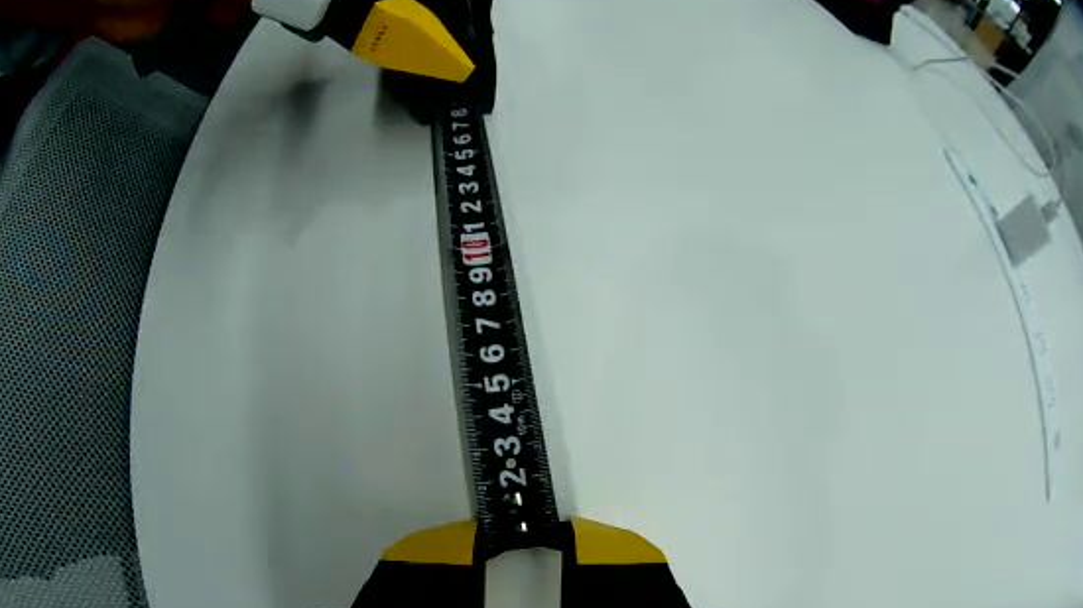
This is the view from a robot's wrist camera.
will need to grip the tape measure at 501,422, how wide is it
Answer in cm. Close to 2.3cm.
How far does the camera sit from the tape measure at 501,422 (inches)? The depth is 4.6in.
